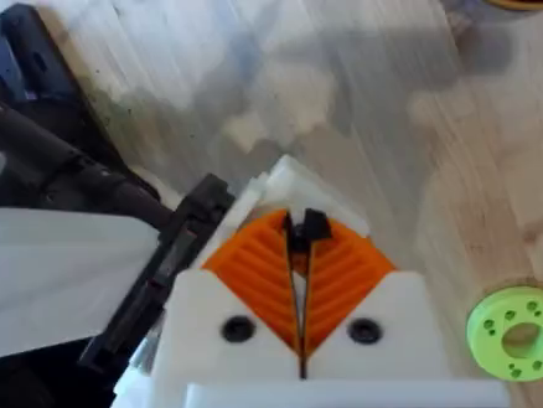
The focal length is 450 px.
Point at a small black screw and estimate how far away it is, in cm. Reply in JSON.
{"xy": [365, 330], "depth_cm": 13.1}
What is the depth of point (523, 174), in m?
0.375
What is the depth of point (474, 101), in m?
0.362
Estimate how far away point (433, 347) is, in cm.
12.2
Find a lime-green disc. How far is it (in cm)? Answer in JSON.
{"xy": [522, 309], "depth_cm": 38.6}
